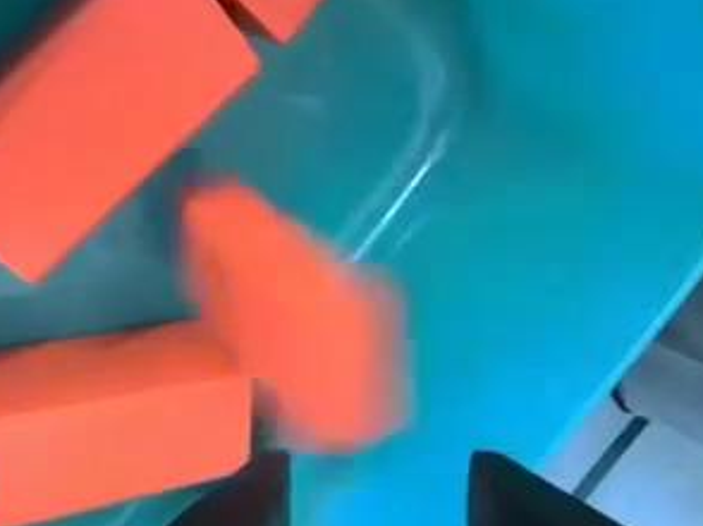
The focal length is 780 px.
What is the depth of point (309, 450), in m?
0.218
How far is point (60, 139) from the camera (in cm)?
13.5
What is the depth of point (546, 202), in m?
0.186
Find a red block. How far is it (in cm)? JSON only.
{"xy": [106, 417], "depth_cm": 16.8}
